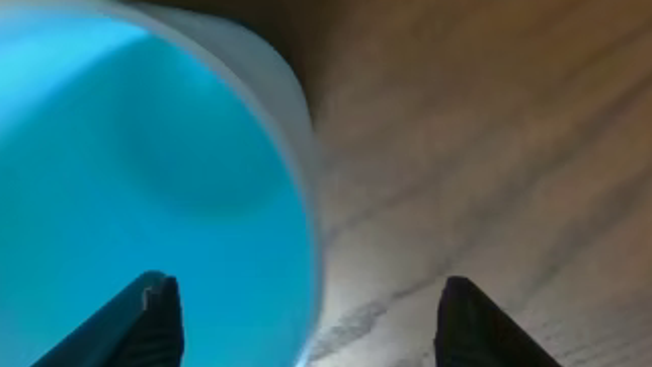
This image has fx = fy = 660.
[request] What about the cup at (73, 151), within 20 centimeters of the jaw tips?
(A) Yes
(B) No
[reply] (A)
